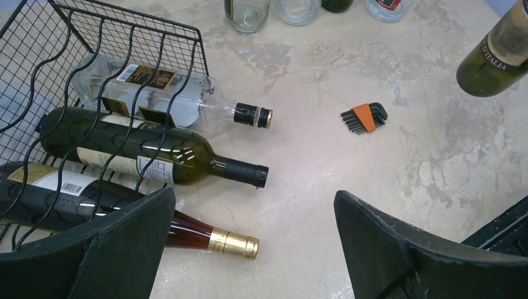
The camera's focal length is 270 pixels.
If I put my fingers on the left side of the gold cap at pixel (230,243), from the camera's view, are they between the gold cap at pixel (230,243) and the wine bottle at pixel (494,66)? No.
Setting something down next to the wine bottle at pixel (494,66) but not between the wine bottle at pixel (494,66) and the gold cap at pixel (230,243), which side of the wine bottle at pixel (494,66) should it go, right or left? Right.
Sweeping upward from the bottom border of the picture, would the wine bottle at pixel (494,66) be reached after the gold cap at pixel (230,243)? Yes.
